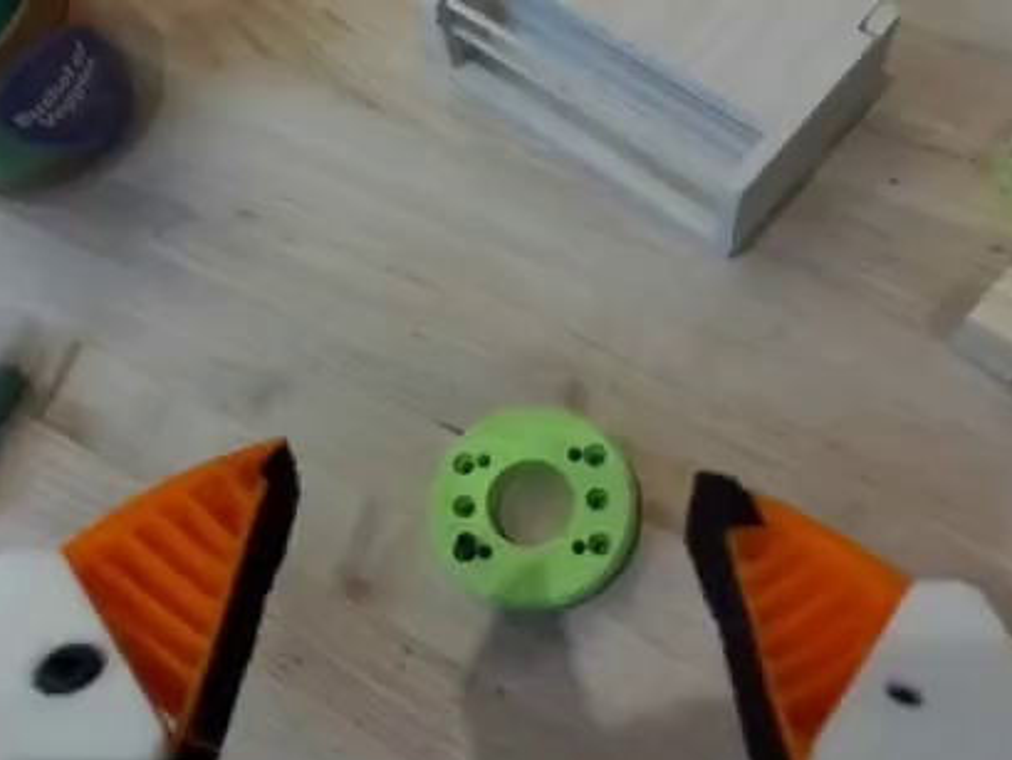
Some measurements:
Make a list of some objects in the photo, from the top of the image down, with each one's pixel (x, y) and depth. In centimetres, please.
white wooden box: [711, 115], 39.5 cm
green round disc: [575, 565], 37.4 cm

